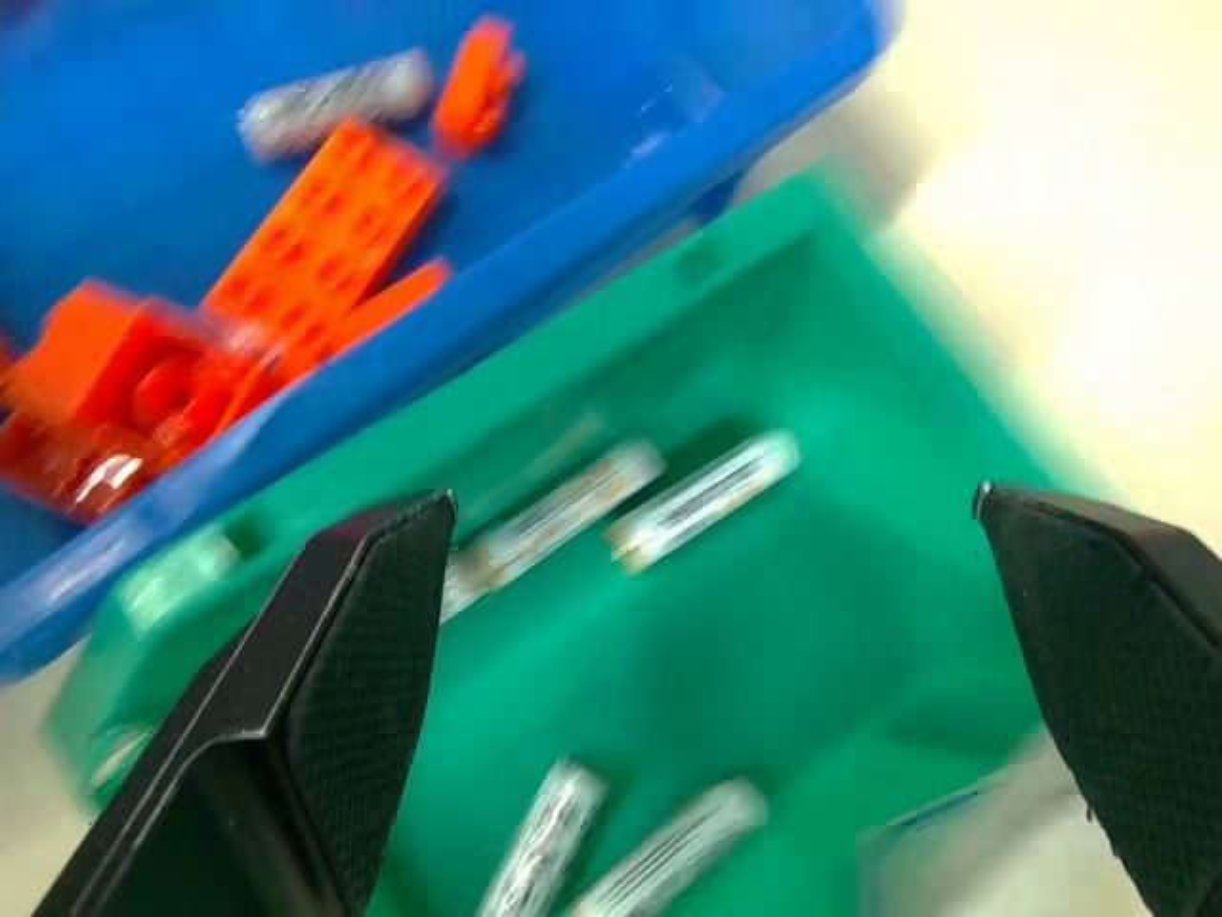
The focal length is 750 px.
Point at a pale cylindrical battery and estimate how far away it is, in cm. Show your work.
Location: (287, 119)
Endpoints: (241, 131), (431, 80)
Size in pixels = sqrt((431 - 241)^2 + (131 - 80)^2) = 197 px
Actual size ≈ 5.6 cm
Distance = focal length * actual size / size in pixels = 750 * 5.6 / 197 = 21.3 cm
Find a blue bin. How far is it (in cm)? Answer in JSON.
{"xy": [646, 104], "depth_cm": 22.5}
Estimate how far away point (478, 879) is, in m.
0.17
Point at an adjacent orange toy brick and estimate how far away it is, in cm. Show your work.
Location: (485, 75)
Endpoints: (450, 73), (509, 98)
Size in pixels = sqrt((509 - 450)^2 + (98 - 73)^2) = 64 px
Actual size ≈ 1.8 cm
Distance = focal length * actual size / size in pixels = 750 * 1.8 / 64 = 21.1 cm
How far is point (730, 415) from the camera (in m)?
0.20
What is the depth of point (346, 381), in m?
0.14
